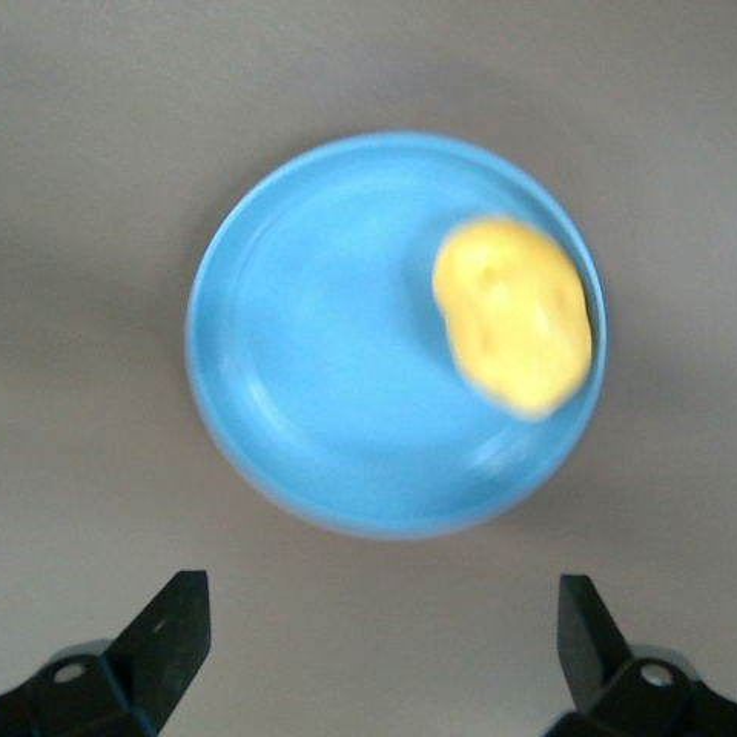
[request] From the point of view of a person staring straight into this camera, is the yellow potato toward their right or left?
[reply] Left
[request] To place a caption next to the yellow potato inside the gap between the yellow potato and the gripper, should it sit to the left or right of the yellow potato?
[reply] Left
